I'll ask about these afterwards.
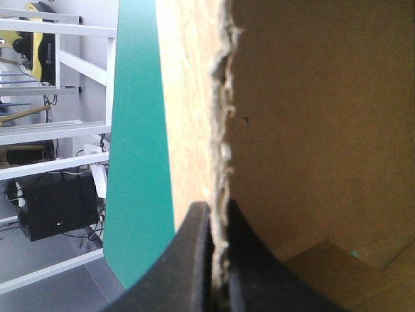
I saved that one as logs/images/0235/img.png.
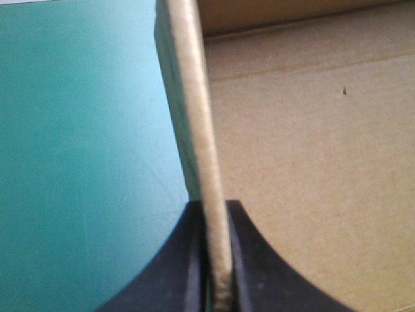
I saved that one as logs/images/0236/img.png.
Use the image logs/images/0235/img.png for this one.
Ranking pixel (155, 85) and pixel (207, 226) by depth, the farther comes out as pixel (155, 85).
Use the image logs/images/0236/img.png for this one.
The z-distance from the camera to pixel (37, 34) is 45 cm.
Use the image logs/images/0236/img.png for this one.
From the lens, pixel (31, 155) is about 37 cm away.
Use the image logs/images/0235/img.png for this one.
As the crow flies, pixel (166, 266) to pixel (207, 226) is 2 cm.
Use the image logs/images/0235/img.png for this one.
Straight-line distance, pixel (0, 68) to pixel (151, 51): 336 cm.
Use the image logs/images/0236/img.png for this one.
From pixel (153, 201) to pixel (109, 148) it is 8 cm.
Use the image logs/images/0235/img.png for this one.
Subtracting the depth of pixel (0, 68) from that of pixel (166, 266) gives -315 cm.
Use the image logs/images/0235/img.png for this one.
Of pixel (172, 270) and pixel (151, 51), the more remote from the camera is pixel (151, 51).
